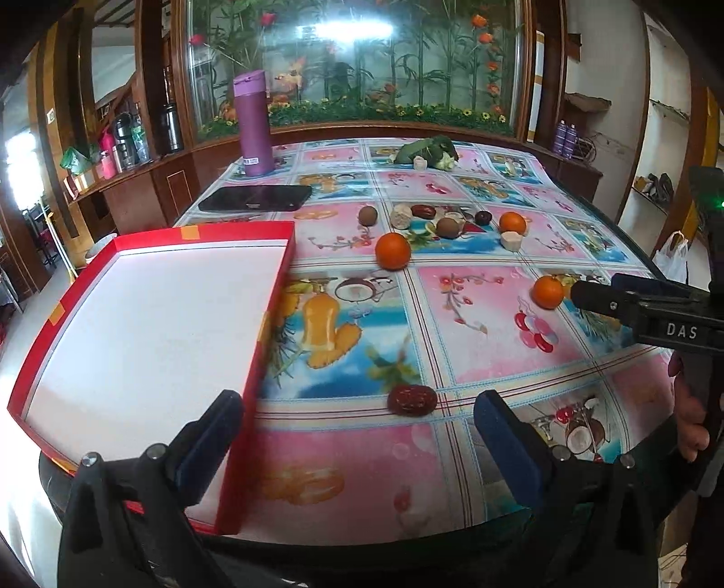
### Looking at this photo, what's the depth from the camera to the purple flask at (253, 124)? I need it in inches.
Somewhere near 16.2 inches.

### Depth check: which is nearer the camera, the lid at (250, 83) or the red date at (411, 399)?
The red date is the nearer one.

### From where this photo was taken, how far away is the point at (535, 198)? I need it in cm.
I'd estimate 43.0 centimetres.

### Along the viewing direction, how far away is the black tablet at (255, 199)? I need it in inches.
I'd estimate 14.1 inches.

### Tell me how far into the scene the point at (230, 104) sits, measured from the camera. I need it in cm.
I'd estimate 101.8 centimetres.

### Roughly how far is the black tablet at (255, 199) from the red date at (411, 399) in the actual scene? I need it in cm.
It comes to 34.8 centimetres.

